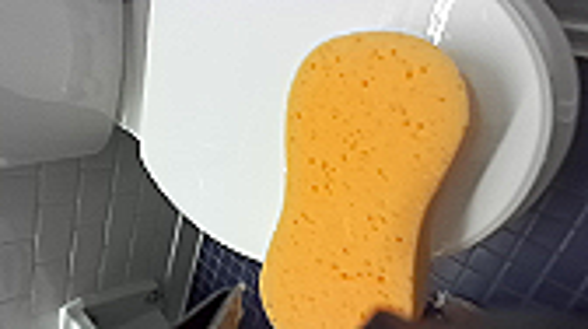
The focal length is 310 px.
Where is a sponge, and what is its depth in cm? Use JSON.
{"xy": [379, 113], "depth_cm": 18.1}
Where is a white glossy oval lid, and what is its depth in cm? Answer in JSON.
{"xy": [229, 47], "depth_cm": 34.2}
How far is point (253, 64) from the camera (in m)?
0.324
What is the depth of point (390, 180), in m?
0.180
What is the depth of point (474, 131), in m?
0.207
